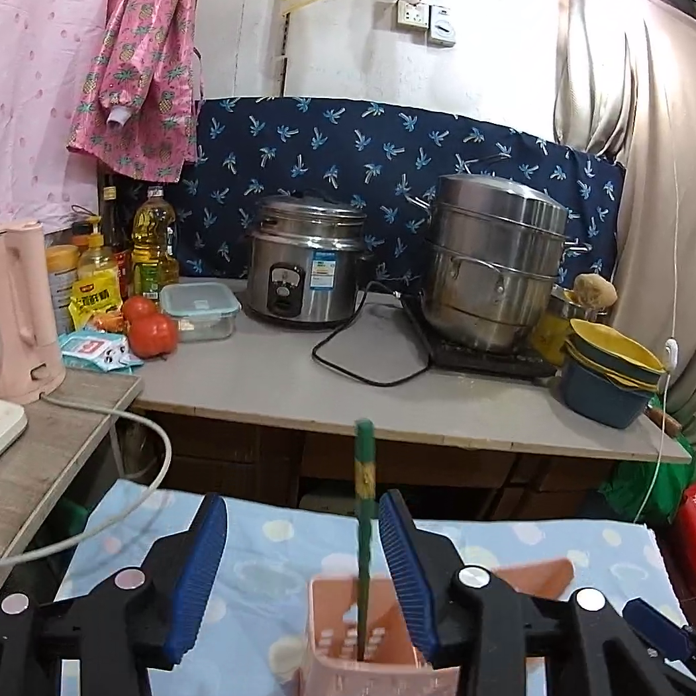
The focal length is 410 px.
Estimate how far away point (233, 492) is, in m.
0.803
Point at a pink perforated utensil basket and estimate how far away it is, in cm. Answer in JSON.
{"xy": [373, 689], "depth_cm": 19.0}
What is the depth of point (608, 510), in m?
0.739
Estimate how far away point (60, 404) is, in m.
0.484
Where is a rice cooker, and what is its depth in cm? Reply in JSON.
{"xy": [307, 272], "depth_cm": 76.2}
